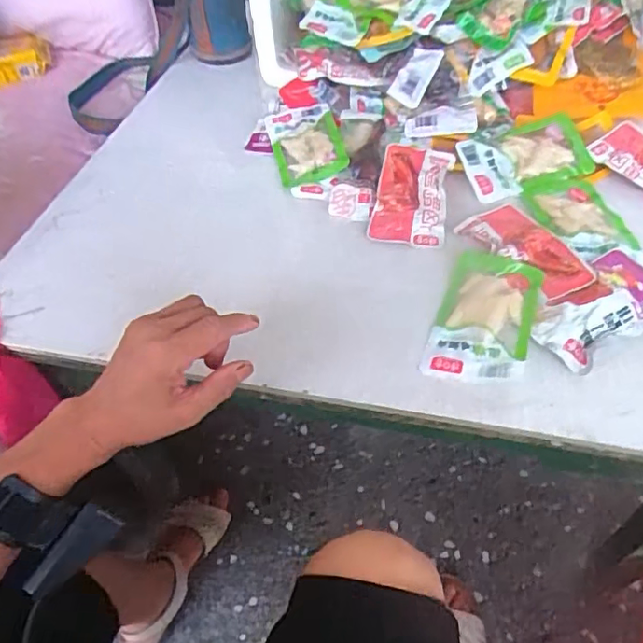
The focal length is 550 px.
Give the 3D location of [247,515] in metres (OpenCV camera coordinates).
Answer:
(-0.114, 0.301, 0.860)

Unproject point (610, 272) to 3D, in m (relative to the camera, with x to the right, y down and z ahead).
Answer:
(0.263, -0.044, 0.488)

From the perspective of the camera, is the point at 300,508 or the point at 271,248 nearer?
the point at 271,248

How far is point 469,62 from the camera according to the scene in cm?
63.8

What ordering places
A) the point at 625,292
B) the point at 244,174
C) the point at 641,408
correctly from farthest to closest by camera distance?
1. the point at 244,174
2. the point at 625,292
3. the point at 641,408

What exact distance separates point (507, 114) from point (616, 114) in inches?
4.79

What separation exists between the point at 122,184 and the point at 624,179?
58.4 centimetres

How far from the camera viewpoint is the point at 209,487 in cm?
88.2

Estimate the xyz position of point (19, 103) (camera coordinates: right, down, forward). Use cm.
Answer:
(-48.4, -35.1, 88.2)

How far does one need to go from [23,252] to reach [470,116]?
52.1 cm

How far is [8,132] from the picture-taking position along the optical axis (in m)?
0.835

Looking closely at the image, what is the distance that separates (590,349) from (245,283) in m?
0.311

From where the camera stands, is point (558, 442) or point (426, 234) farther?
point (426, 234)

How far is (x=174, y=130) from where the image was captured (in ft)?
2.527

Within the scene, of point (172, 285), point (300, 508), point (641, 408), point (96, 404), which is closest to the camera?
point (96, 404)

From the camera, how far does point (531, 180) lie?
58.1 cm

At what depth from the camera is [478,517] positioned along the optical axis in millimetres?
839

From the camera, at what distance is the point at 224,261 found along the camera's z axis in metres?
0.548

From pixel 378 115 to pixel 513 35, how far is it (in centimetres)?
18.2

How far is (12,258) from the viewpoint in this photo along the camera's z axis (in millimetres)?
588

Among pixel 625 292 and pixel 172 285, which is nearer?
pixel 625 292

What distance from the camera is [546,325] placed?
0.459 meters

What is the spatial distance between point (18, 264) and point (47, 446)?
28.7cm
